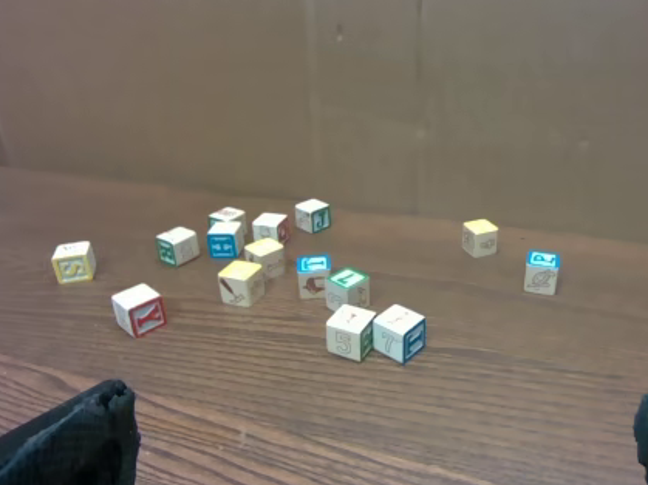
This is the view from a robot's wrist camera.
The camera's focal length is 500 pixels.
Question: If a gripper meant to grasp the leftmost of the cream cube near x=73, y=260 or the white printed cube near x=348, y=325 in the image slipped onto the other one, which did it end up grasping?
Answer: the white printed cube

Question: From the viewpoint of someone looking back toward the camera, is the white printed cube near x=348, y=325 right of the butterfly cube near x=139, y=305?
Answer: no

